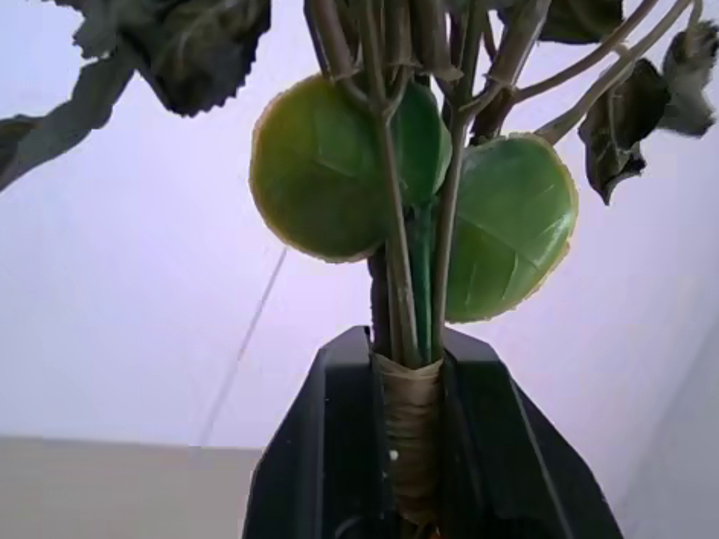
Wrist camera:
Find the distance between the surface at (145, 55) and the camera.
Options: 36mm | 58mm | 94mm
=> 94mm
Tell me the distance between the camera and the surface at (567, 200).
Options: 46mm | 66mm | 95mm | 32mm
=> 95mm
If I'm looking through this camera, how far away is the surface at (183, 69)?
Options: 53mm | 95mm
=> 95mm
How far is the surface at (96, 417) from the surface at (183, 69)?
Options: 527mm | 1075mm
=> 527mm
Find the distance between the surface at (498, 369) and the camera.
Options: 82mm | 56mm
=> 82mm
How far off is the surface at (168, 346) from whoever took this picture?
Options: 1172mm | 2407mm | 571mm
=> 571mm
